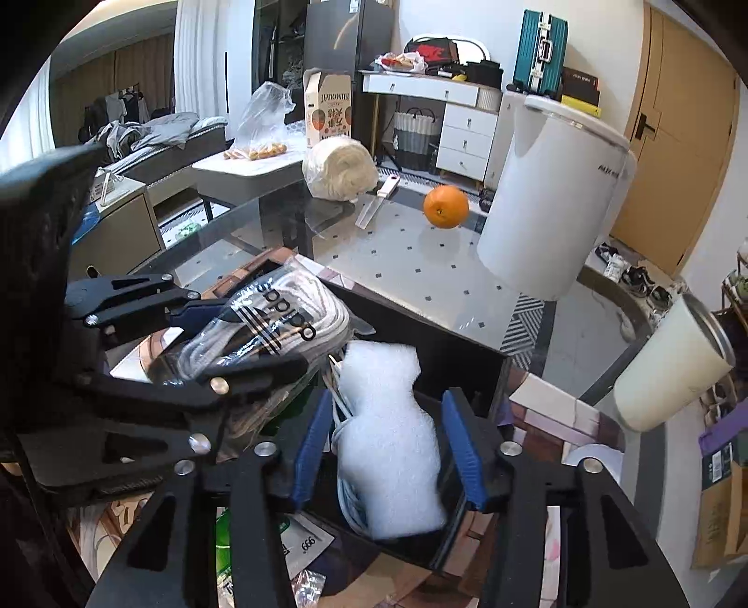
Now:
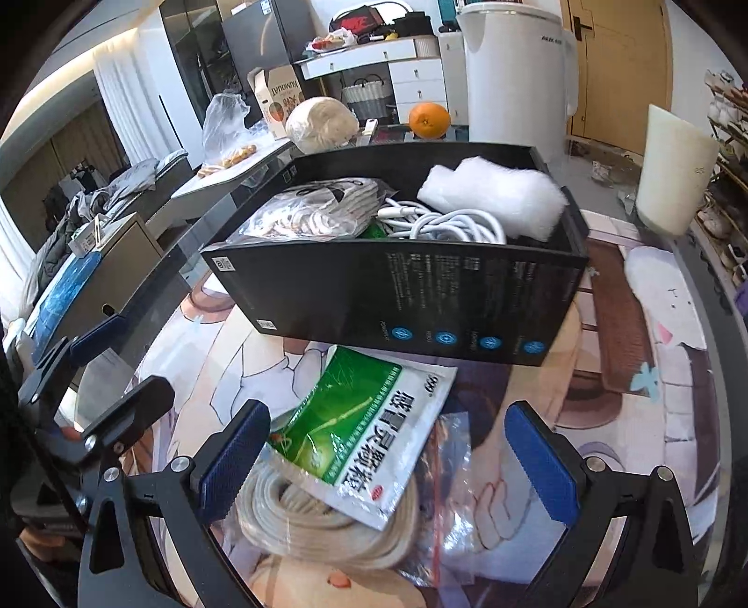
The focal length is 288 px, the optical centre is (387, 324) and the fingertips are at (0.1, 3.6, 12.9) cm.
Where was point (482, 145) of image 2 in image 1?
[441, 335]
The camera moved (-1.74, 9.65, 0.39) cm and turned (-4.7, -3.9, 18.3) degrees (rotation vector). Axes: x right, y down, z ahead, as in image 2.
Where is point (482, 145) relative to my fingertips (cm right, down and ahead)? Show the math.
In image 1: (441, 335)
Lens distortion: too large to triangulate
Estimated depth ~ 15.2 cm
Right of the camera ~ 6.1 cm
Down from the camera ~ -11.5 cm
From the fingertips = (right, down, depth) - fingertips = (6.1, -11.5, 15.2) - (0.1, 3.6, 12.9) = (6.0, -15.1, 2.3) cm
Would closing now pinch that exact spot? no
